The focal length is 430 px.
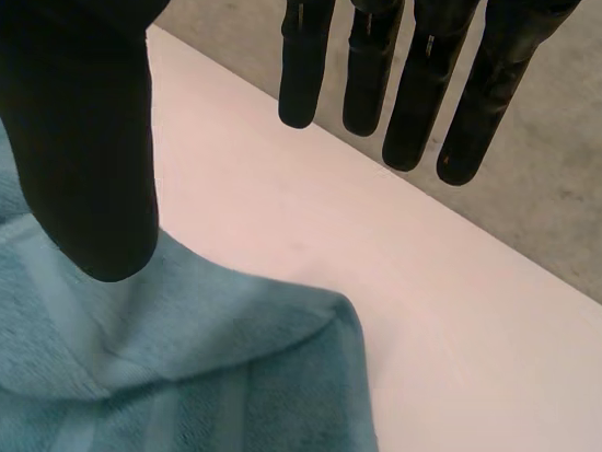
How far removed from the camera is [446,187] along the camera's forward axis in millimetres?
677

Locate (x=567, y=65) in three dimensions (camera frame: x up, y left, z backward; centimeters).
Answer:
(20.8, -34.4, -55.4)

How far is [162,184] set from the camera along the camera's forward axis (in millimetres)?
482

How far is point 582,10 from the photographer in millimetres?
530

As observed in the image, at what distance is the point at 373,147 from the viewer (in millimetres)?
711

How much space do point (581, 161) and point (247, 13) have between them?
573mm

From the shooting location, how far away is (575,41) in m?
0.543

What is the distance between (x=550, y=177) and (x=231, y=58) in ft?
1.850

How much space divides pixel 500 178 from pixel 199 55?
565mm

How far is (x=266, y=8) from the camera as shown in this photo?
0.725 m

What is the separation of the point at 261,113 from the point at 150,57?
211 millimetres

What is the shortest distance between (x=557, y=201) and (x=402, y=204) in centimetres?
21.7

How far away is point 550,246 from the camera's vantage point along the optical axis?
632 millimetres

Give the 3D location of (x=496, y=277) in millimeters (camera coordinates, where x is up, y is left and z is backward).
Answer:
(-69, -263, -580)

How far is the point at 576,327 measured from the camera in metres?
0.564

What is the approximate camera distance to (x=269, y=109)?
28.11 inches

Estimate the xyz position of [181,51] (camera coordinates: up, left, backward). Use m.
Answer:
(0.315, 0.217, -0.778)

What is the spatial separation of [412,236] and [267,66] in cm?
40.2
